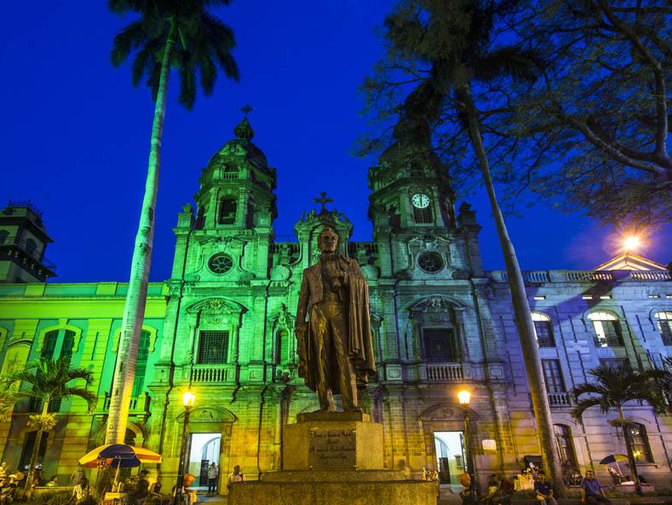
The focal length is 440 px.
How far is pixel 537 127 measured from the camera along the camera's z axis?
42.5 ft

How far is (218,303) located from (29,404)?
11223mm

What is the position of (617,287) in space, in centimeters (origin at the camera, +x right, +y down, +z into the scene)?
(1588, 200, 2560)

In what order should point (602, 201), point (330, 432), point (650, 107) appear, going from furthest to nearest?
point (602, 201) > point (650, 107) > point (330, 432)

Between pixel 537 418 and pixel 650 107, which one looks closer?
pixel 650 107

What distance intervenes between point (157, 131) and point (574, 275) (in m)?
23.6

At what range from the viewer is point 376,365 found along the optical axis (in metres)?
22.1

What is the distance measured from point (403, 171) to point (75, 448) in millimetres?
24030

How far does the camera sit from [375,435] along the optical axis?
6062mm

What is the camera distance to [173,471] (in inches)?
801

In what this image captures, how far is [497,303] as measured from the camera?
25.1m

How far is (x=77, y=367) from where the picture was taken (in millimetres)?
23524

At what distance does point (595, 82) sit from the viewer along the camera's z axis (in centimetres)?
1196

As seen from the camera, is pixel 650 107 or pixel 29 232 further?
pixel 29 232

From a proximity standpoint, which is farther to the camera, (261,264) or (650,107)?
(261,264)

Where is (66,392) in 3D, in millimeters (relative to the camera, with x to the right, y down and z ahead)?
(-12257, 6379, 19840)

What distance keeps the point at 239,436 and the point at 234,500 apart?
17756mm

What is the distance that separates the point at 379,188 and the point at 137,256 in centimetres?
1785

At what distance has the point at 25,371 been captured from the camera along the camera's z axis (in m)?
22.3

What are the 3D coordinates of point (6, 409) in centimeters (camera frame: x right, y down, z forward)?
(-1613, 765, 2124)

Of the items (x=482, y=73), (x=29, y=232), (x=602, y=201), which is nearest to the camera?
(x=602, y=201)

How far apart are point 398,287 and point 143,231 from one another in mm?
13549

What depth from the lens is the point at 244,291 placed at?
24.4 meters
